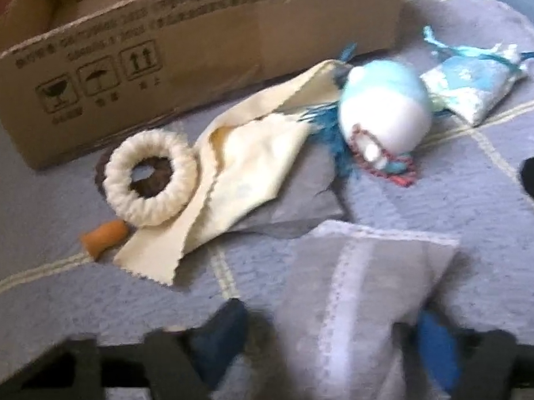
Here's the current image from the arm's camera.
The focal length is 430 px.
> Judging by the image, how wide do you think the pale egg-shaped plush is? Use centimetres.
4.4 centimetres
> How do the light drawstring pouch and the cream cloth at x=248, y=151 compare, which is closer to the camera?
The cream cloth
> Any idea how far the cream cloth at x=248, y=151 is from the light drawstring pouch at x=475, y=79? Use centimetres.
14.2 centimetres
